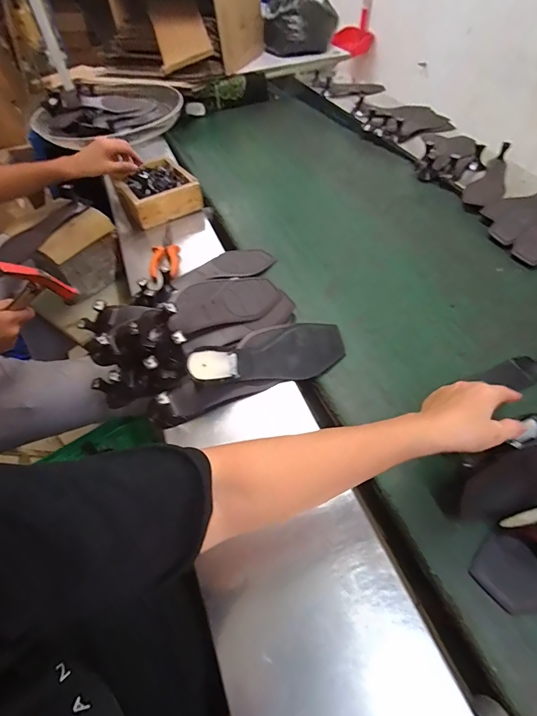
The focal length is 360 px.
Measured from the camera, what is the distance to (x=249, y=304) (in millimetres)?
594

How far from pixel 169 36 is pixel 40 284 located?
131.7 centimetres

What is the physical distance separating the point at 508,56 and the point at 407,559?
1.982 meters

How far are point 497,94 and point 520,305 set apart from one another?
149.3 centimetres

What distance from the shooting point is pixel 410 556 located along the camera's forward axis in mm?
409

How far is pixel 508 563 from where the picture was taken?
1.320 feet

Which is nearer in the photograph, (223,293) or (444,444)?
(444,444)

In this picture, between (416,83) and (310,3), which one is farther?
(416,83)

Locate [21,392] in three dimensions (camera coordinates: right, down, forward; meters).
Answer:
(-0.451, 0.062, 0.663)

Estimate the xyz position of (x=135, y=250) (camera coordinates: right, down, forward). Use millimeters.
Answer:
(-287, -234, 788)

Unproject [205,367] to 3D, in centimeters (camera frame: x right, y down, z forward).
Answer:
(-8.4, 1.2, 48.6)

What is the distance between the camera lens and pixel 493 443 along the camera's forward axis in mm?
362

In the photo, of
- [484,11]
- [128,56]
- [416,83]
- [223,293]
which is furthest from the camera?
[416,83]

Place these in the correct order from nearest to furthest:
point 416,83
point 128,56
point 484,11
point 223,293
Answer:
point 223,293
point 128,56
point 484,11
point 416,83

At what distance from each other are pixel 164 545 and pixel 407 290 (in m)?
0.590

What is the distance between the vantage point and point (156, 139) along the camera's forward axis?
1.071 m

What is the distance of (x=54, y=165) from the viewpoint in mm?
758

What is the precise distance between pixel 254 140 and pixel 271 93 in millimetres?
521

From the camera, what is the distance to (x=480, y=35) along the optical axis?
167.6cm

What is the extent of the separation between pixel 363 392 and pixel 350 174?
651 mm

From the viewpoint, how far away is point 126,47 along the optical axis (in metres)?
1.393

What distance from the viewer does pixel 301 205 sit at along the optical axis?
0.854 meters

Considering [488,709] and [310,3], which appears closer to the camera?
[488,709]
